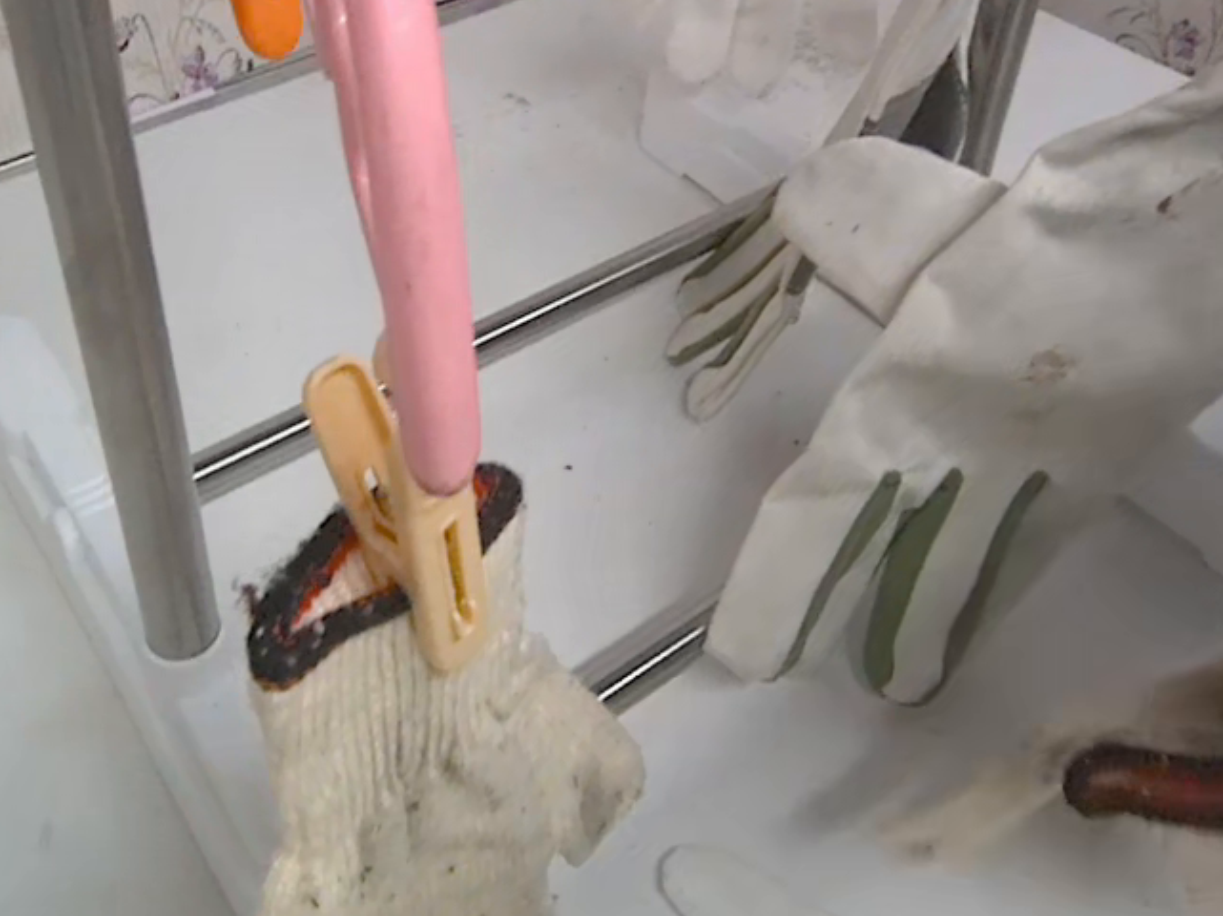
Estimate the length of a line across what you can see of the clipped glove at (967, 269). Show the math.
Real size ≈ 14.6 cm
Edge pixels: (842, 145), (1150, 450)
Apparent size = √((1150 − 842)² + (450 − 145)²) = 433 px
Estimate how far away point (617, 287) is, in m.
0.62
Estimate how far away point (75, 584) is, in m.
0.46
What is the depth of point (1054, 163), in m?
0.36
